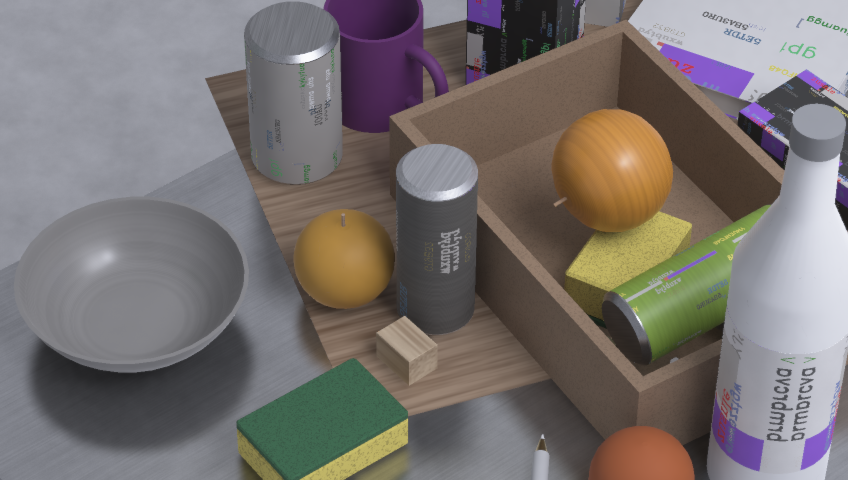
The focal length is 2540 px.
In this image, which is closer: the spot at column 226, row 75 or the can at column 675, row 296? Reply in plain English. Measured from the camera, the closer of the spot at column 226, row 75 and the can at column 675, row 296 is the can at column 675, row 296.
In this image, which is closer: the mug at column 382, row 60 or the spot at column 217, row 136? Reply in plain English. Measured from the camera, the closer of the mug at column 382, row 60 and the spot at column 217, row 136 is the mug at column 382, row 60.
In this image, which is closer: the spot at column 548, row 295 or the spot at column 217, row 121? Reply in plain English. Measured from the camera, the closer of the spot at column 548, row 295 and the spot at column 217, row 121 is the spot at column 548, row 295.
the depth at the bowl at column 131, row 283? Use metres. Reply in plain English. Seen from the camera, the bowl at column 131, row 283 lies at a depth of 1.75m.
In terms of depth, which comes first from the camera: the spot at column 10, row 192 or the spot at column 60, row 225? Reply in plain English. Comparing the spot at column 10, row 192 and the spot at column 60, row 225, the smaller distance from the camera belongs to the spot at column 60, row 225.
